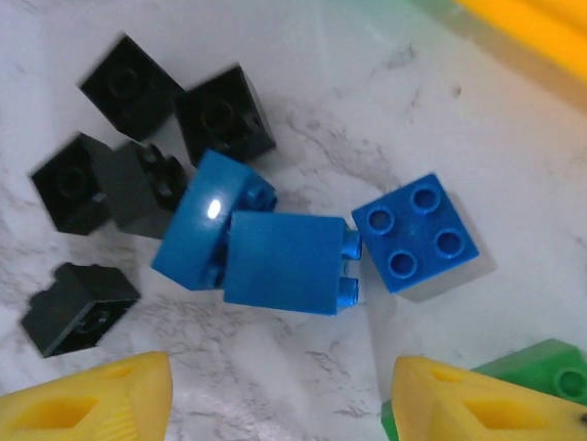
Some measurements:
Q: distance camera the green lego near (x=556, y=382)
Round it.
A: 12 cm
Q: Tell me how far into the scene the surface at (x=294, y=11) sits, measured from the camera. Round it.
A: 18 cm
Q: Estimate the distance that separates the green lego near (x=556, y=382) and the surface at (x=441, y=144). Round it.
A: 9 cm
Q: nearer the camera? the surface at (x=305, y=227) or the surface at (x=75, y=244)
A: the surface at (x=305, y=227)
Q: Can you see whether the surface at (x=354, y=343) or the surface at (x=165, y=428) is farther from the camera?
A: the surface at (x=354, y=343)
